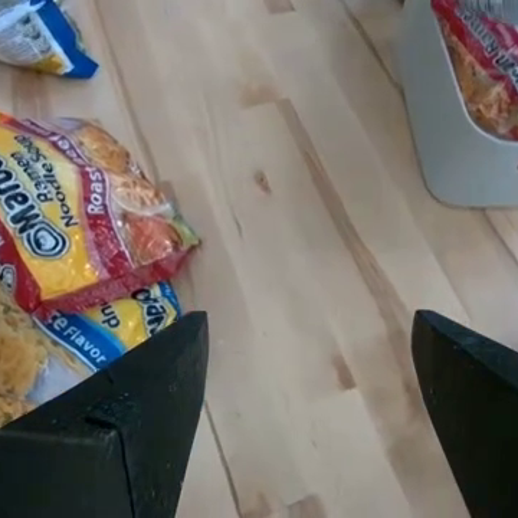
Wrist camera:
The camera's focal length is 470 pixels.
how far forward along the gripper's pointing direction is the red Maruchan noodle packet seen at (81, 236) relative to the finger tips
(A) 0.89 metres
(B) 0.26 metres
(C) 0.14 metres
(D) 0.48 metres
(C) 0.14 metres
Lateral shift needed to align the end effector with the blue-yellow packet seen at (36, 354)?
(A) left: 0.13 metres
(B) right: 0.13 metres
(A) left: 0.13 metres
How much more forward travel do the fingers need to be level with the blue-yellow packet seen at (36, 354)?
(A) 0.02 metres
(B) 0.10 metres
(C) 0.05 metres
(B) 0.10 metres
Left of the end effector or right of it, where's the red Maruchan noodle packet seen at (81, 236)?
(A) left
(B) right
(A) left
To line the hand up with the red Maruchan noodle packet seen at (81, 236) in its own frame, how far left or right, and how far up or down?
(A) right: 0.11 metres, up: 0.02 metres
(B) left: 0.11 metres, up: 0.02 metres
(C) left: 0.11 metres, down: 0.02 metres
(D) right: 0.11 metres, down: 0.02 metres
(C) left: 0.11 metres, down: 0.02 metres
